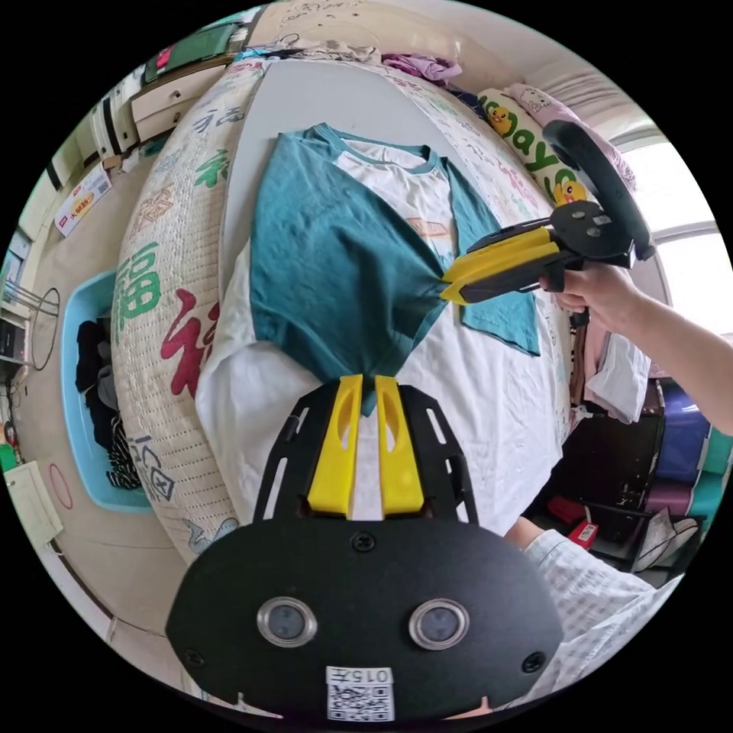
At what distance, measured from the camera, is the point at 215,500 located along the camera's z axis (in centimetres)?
14.8

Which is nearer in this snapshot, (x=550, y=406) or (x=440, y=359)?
(x=440, y=359)

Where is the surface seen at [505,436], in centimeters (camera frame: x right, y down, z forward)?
(19.1, 8.7, 25.7)

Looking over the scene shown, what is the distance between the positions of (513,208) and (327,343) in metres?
0.627

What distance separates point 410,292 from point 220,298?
183 mm

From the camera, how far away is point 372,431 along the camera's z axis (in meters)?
0.192

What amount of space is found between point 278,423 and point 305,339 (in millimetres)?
73

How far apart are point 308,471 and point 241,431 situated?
12.0cm

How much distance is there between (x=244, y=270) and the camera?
15.1 centimetres

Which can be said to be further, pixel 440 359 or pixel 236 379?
pixel 440 359

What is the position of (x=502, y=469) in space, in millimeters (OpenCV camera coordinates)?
(189, 135, 251)

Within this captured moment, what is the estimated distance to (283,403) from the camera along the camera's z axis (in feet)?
0.550

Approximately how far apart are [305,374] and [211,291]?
0.128 metres

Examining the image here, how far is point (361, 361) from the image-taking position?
0.194 metres

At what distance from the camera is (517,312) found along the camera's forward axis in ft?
0.960

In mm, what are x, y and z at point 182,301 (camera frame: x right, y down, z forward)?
(-182, -70, 154)

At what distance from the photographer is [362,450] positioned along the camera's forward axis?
7.37 inches

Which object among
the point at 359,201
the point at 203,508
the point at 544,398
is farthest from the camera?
the point at 544,398

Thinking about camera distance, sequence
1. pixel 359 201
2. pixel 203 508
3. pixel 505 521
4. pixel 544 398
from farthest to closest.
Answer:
pixel 544 398
pixel 505 521
pixel 359 201
pixel 203 508

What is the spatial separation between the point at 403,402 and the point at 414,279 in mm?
155

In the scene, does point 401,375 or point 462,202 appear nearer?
point 401,375

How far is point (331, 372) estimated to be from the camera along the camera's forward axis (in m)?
0.178

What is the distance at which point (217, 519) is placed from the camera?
14.5 centimetres
